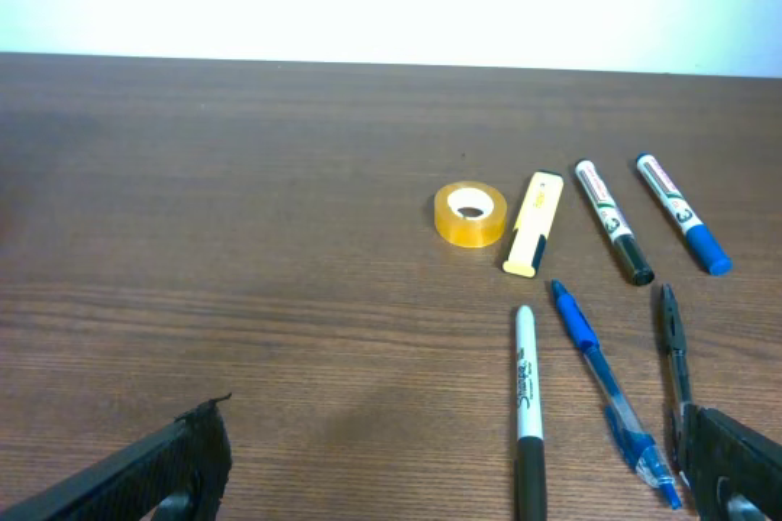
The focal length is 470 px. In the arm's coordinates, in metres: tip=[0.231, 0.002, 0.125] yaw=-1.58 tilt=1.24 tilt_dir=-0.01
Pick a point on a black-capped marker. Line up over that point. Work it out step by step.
Black-capped marker: pixel (614, 220)
Spot straight below the gripper: below the image
Offset right in the image ≈ 0.113 m
Offset up in the image ≈ 0.224 m
Image right, in the arm's axes = (cos(yaw), sin(yaw)) = (cos(-1.58), sin(-1.58)) = (-0.009, -1.000)
Image up, in the arm's axes = (-sin(yaw), cos(yaw)) = (1.000, -0.009)
Move = offset right × image right + offset up × image up = 0.113 × (-0.009, -1.000) + 0.224 × (1.000, -0.009) = (0.223, -0.115) m
Target = tip + move = (0.231, 0.002) + (0.223, -0.115) = (0.454, -0.113) m
Length of the move = √(0.223² + (-0.115)²) = 0.251 m
Lined up before moving (within 0.02 m)? 0.251 ≥ 0.02, so no
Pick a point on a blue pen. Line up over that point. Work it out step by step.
Blue pen: pixel (601, 369)
Spot straight below the gripper: below the image
Offset right in the image ≈ 0.081 m
Offset up in the image ≈ 0.103 m
Image right, in the arm's axes = (cos(yaw), sin(yaw)) = (cos(-1.58), sin(-1.58)) = (-0.009, -1.000)
Image up, in the arm's axes = (-sin(yaw), cos(yaw)) = (1.000, -0.009)
Move = offset right × image right + offset up × image up = 0.081 × (-0.009, -1.000) + 0.103 × (1.000, -0.009) = (0.102, -0.082) m
Target = tip + move = (0.231, 0.002) + (0.102, -0.082) = (0.333, -0.080) m
Length of the move = √(0.102² + (-0.082)²) = 0.131 m
Lined up before moving (within 0.02 m)? 0.131 ≥ 0.02, so no
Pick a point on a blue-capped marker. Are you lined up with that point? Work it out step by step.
Blue-capped marker: pixel (679, 213)
Spot straight below the gripper: below the image
Offset right in the image ≈ 0.167 m
Offset up in the image ≈ 0.239 m
Image right, in the arm's axes = (cos(yaw), sin(yaw)) = (cos(-1.58), sin(-1.58)) = (-0.009, -1.000)
Image up, in the arm's axes = (-sin(yaw), cos(yaw)) = (1.000, -0.009)
Move = offset right × image right + offset up × image up = 0.167 × (-0.009, -1.000) + 0.239 × (1.000, -0.009) = (0.237, -0.169) m
Target = tip + move = (0.231, 0.002) + (0.237, -0.169) = (0.468, -0.167) m
Length of the move = √(0.237² + (-0.169)²) = 0.291 m
Lined up (within 0.02 m)? 0.291 ≥ 0.02, so no
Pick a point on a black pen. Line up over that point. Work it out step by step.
Black pen: pixel (671, 342)
Spot straight below the gripper: below the image
Offset right in the image ≈ 0.126 m
Offset up in the image ≈ 0.121 m
Image right, in the arm's axes = (cos(yaw), sin(yaw)) = (cos(-1.58), sin(-1.58)) = (-0.009, -1.000)
Image up, in the arm's axes = (-sin(yaw), cos(yaw)) = (1.000, -0.009)
Move = offset right × image right + offset up × image up = 0.126 × (-0.009, -1.000) + 0.121 × (1.000, -0.009) = (0.120, -0.127) m
Target = tip + move = (0.231, 0.002) + (0.120, -0.127) = (0.351, -0.125) m
Length of the move = √(0.120² + (-0.127)²) = 0.175 m
Lined up before moving (within 0.02 m)? 0.175 ≥ 0.02, so no
